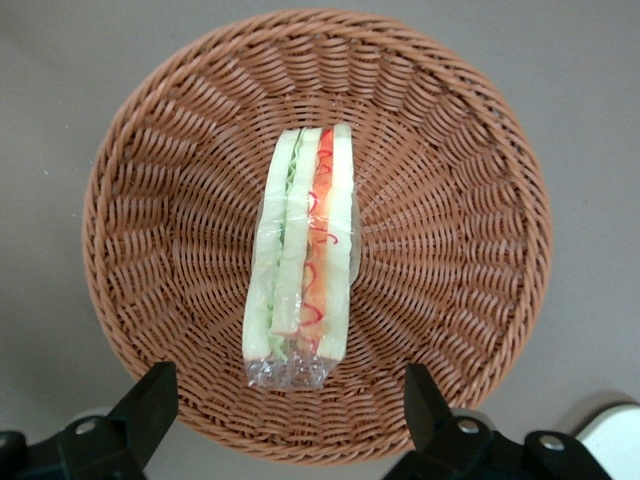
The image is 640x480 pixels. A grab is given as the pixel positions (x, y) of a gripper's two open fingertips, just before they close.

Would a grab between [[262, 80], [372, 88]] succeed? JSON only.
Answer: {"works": false, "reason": "misses"}

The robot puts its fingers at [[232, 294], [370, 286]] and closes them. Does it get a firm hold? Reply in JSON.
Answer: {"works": true}

